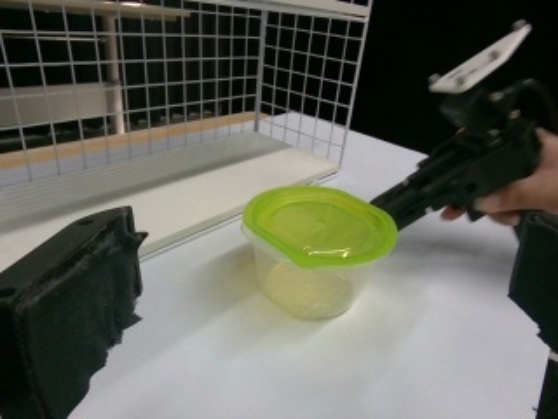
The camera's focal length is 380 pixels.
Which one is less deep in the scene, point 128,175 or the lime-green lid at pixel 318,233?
the lime-green lid at pixel 318,233
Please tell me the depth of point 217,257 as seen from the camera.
31.8 centimetres
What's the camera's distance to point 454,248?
36.8 centimetres
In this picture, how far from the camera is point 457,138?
31.4 centimetres
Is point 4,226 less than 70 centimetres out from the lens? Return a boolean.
true
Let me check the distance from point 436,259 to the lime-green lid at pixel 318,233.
13.5 centimetres
